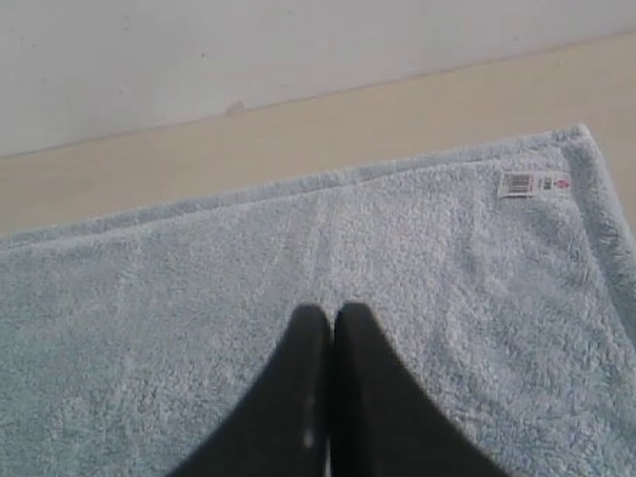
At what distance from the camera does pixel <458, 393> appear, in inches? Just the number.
14
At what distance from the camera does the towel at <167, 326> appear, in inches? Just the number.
18
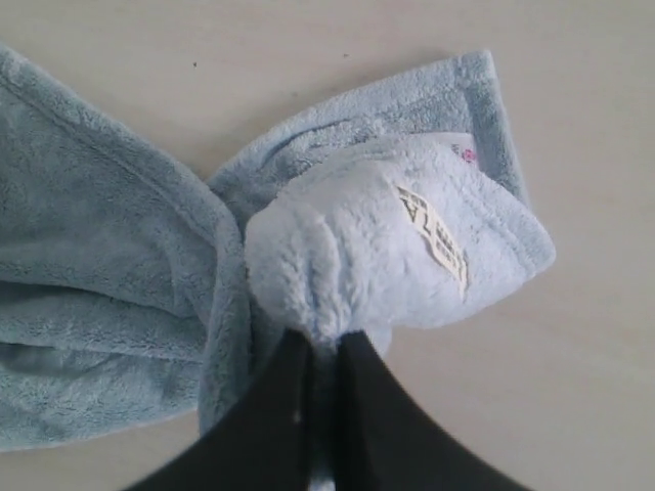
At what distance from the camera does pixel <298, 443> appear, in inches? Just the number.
3
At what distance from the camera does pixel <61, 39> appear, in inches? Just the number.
15
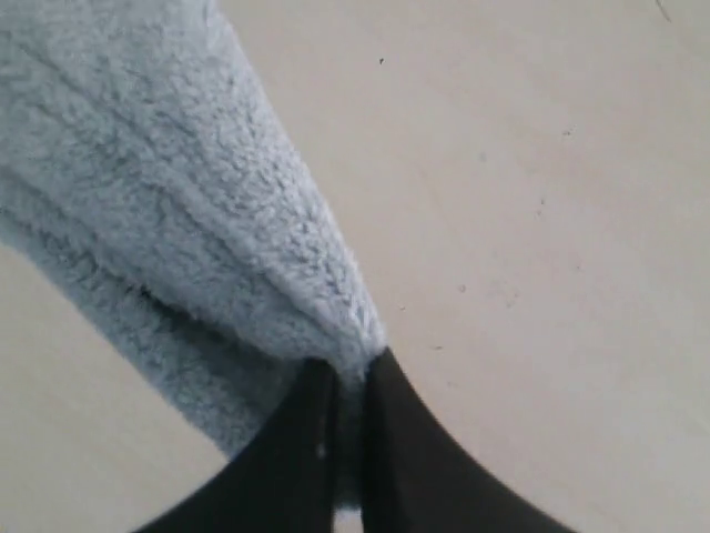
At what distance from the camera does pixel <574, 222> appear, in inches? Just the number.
11
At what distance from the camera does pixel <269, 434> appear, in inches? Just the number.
3
